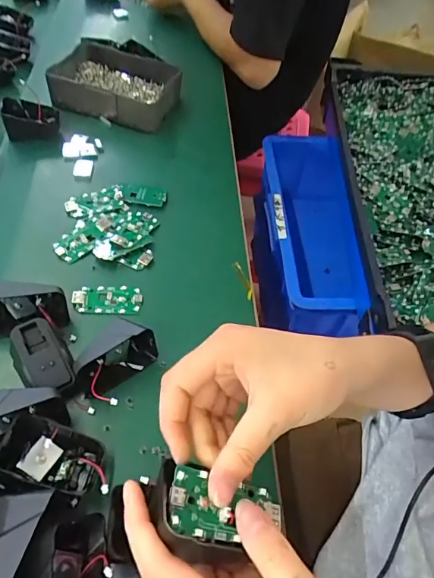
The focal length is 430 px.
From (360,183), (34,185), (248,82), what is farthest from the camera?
(248,82)

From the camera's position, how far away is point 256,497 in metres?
0.240

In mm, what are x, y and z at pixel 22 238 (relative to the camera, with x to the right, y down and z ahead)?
(-204, -53, 454)

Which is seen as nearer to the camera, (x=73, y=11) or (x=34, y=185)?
(x=34, y=185)

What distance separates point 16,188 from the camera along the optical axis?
0.515 m

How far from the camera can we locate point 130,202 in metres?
0.499

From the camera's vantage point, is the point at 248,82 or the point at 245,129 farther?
the point at 245,129

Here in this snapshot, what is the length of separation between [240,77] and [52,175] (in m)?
0.384

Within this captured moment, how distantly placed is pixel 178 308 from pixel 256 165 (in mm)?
667

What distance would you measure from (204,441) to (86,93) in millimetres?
513

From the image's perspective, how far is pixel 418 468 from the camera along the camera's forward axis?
0.374m

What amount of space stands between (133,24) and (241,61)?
25.2 cm

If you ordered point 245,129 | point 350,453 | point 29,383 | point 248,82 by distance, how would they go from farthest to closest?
point 245,129
point 248,82
point 350,453
point 29,383

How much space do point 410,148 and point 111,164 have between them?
19.33 inches

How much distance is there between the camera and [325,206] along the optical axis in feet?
3.047

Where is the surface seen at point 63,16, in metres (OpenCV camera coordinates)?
(-0.301, -0.535, 0.848)

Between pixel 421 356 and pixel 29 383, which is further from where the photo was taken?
pixel 29 383

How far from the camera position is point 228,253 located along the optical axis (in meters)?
0.475

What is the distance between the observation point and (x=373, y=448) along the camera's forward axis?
1.395ft

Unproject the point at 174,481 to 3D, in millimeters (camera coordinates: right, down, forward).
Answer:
(-22, 100, 224)

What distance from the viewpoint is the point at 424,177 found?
67.8cm

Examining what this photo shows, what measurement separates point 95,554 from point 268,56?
656 mm

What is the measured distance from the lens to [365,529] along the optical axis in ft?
1.211
